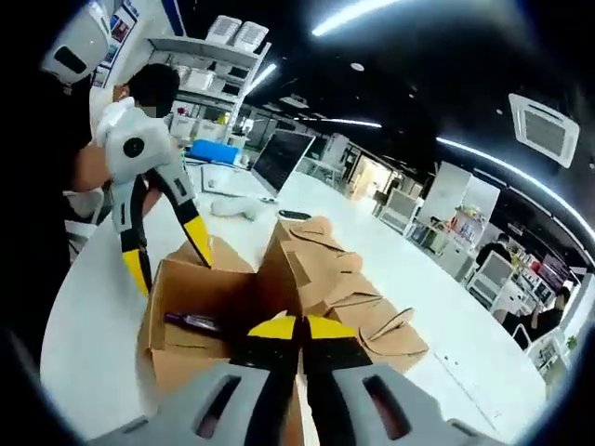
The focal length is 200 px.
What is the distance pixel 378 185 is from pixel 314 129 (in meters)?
2.45

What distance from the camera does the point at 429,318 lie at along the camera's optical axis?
1.131 feet

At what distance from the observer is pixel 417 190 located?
14.905ft

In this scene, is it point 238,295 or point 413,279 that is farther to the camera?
point 413,279

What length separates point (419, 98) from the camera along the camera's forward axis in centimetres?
221.8

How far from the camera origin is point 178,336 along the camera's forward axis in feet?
0.48

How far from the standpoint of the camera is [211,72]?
149.0cm

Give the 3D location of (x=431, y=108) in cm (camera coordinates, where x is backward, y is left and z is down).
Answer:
(-224.5, -213.0, -189.7)

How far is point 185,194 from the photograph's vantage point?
16.9cm

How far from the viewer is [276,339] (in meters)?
0.08

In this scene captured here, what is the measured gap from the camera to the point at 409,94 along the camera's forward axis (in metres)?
2.26

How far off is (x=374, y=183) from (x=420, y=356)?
535.3cm

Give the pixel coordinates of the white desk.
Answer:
(93, 308)

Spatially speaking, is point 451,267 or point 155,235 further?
point 451,267

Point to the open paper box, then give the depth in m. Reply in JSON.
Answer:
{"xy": [200, 311], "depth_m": 0.169}

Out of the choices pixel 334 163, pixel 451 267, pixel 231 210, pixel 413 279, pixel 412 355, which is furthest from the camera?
pixel 334 163

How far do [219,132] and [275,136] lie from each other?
1.38m

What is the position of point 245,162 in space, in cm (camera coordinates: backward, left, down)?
(-116.1, 34.8, -39.4)
